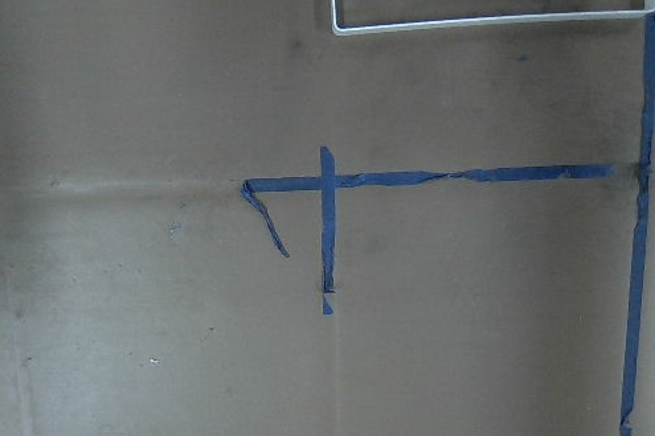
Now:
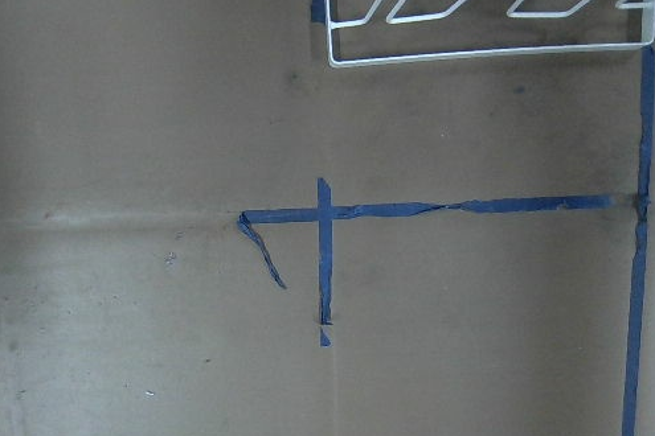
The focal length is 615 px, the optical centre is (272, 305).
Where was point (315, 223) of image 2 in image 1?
[318, 192]
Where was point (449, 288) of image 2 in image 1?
[451, 257]
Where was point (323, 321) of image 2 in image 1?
[326, 290]
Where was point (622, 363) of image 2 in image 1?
[623, 333]
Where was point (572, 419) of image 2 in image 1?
[572, 388]
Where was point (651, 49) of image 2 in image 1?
[654, 17]
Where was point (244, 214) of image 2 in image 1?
[247, 183]
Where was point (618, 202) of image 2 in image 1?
[620, 172]
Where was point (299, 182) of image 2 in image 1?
[302, 151]
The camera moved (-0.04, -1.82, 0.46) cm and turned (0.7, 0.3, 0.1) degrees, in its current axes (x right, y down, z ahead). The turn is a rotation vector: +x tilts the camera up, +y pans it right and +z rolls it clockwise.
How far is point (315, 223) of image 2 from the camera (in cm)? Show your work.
Match in image 1: (318, 192)
Lens distortion: small
Corrected for the turn = (318, 192) rotated by (-0.7, -0.3, -0.1) degrees = (314, 200)
Disparity in y = 200 - 223 = -23 px
Pixels from centre = 200 - 305 = -105 px
Depth = (focal length * move down - pixels from centre * move ahead) / disparity = (615 * (-1.82) - (-105) * 0.46) / (-23) = (-1119.3 - (-48.3)) / (-23) = -1071 / (-23) = 46.6 cm
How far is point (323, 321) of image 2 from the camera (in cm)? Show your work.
Match in image 1: (326, 290)
Lens distortion: small
Corrected for the turn = (326, 290) rotated by (-0.7, -0.3, -0.1) degrees = (323, 297)
Disparity in y = 297 - 321 = -24 px
Pixels from centre = 297 - 305 = -8 px
Depth = (focal length * move down - pixels from centre * move ahead) / disparity = (615 * (-1.82) - (-8) * 0.46) / (-24) = (-1119.3 - (-3.68)) / (-24) = -1115.62 / (-24) = 46.5 cm
